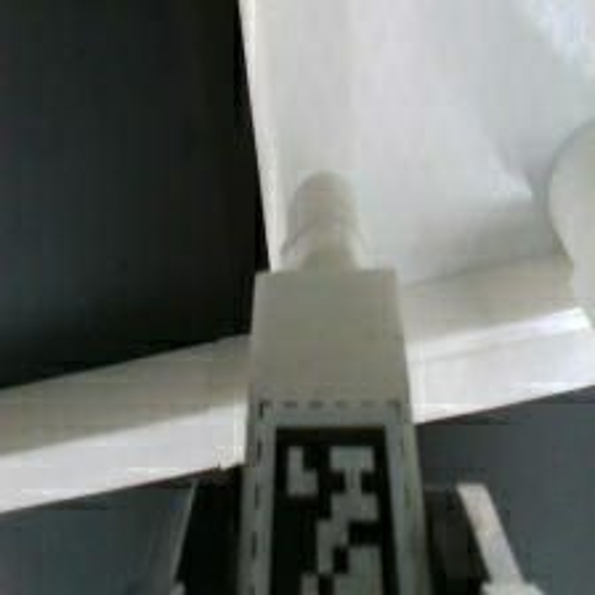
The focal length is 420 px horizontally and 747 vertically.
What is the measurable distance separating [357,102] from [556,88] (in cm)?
8.2

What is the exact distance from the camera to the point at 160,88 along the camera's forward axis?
0.567ft

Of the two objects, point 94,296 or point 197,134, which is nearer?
point 197,134

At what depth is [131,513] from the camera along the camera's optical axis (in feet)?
0.83

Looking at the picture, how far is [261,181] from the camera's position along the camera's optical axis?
15.8 centimetres

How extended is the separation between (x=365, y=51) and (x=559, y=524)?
0.22m

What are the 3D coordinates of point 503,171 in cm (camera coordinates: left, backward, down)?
(-8.8, -18.5, -3.0)

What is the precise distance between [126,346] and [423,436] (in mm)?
162

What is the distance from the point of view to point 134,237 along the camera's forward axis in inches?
7.66

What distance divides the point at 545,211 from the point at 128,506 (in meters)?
0.24

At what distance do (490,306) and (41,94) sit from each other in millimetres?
197

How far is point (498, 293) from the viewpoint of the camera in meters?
0.19

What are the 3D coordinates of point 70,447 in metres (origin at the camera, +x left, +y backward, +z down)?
(0.107, -0.195, 0.040)

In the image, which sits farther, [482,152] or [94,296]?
[94,296]

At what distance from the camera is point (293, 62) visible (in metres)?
0.17

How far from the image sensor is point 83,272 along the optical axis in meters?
0.20

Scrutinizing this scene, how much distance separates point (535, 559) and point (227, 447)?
21.1 cm

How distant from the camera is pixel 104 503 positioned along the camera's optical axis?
25.0 cm

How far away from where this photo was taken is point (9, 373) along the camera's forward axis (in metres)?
0.22

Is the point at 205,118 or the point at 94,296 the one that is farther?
the point at 94,296

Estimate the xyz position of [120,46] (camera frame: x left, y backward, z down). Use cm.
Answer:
(7.2, -16.8, -5.5)
